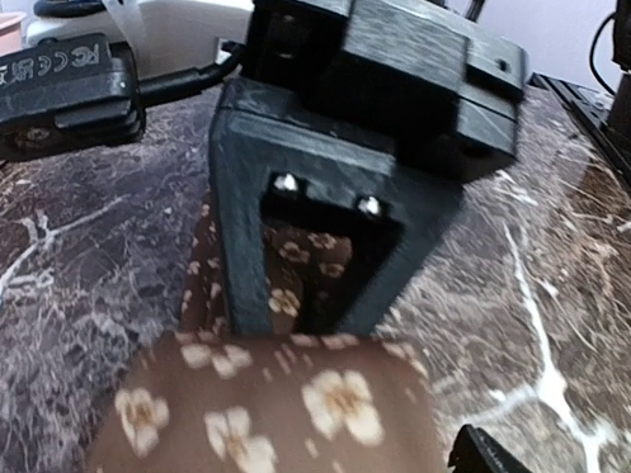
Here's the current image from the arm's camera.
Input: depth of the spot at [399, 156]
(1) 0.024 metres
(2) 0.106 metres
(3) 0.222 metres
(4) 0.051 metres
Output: (2) 0.106 metres
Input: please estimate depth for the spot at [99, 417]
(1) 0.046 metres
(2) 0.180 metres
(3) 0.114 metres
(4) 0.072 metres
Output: (3) 0.114 metres
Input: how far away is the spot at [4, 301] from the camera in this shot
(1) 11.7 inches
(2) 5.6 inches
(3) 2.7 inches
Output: (2) 5.6 inches
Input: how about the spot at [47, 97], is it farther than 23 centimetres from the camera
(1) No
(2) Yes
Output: (1) No
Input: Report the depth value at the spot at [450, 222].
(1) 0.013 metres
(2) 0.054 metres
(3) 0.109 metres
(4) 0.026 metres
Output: (3) 0.109 metres
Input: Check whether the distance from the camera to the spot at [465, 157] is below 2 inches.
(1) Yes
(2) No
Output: (2) No
